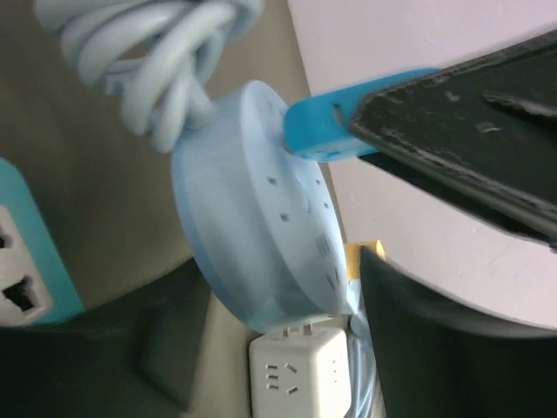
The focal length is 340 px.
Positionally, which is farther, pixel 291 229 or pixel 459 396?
pixel 291 229

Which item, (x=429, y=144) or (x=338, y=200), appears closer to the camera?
(x=429, y=144)

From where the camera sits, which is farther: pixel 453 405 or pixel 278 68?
pixel 278 68

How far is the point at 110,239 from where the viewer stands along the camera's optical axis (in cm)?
15.3

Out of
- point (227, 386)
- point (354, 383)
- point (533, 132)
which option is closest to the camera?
point (533, 132)

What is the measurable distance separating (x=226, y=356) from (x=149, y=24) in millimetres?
192

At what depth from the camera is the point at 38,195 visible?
0.421 feet

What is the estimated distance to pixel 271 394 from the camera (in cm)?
22.3

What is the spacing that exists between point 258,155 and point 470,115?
6.1 cm

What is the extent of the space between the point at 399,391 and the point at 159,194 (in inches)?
5.74

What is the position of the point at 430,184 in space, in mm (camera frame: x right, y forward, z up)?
(70, 160, 12)

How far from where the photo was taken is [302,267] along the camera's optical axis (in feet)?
0.353

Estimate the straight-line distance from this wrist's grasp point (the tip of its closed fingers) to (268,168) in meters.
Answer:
0.052

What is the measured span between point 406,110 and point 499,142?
25mm

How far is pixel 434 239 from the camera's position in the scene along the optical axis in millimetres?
495

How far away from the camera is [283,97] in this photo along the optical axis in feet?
1.126

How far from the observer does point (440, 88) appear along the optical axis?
0.305 feet

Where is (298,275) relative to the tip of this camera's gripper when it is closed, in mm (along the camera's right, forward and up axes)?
(4, -46, -1)

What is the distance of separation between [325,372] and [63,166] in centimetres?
18.6

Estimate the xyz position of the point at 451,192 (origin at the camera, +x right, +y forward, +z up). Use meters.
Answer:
(0.079, 0.158, 0.008)

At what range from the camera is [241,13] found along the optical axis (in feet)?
0.357

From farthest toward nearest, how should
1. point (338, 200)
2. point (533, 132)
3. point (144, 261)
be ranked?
1. point (338, 200)
2. point (144, 261)
3. point (533, 132)

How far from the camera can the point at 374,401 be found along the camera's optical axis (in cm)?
40.5

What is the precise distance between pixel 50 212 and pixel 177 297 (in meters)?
0.073

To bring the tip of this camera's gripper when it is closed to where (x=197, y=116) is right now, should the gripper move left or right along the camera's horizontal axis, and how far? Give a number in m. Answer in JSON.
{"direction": "left", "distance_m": 0.027}

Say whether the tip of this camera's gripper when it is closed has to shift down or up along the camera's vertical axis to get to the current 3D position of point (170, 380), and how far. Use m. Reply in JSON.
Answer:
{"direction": "down", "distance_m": 0.028}

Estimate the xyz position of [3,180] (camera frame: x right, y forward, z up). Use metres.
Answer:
(-0.078, 0.094, 0.008)
